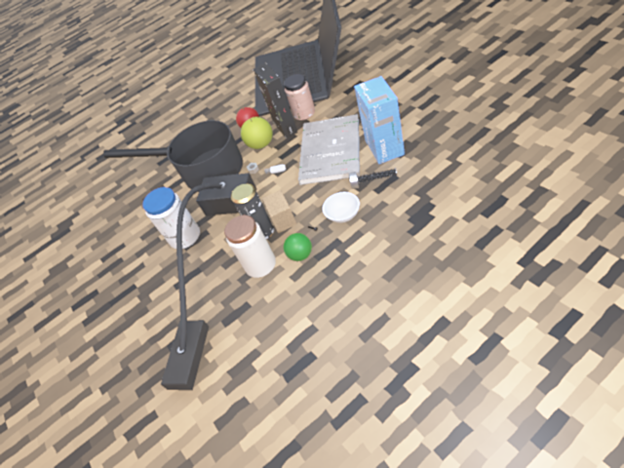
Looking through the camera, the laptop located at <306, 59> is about 146.5cm away.
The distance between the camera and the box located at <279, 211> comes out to 102.2cm.
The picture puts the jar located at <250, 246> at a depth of 91.5cm.
